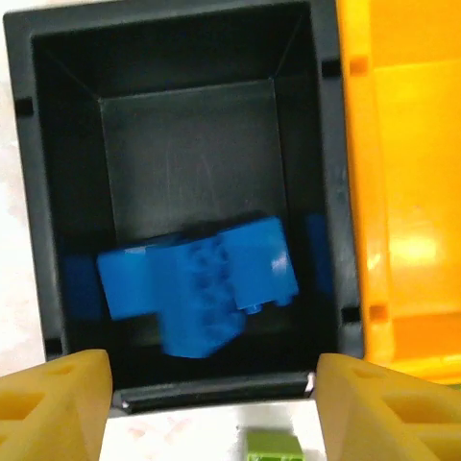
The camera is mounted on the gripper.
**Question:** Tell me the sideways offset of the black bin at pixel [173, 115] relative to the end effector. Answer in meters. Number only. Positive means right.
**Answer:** -0.023

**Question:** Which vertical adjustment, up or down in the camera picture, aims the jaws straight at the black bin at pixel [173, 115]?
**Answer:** up

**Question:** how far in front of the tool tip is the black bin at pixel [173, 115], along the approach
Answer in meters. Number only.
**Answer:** 0.149

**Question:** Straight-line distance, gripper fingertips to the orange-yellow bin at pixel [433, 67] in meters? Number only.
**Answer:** 0.209

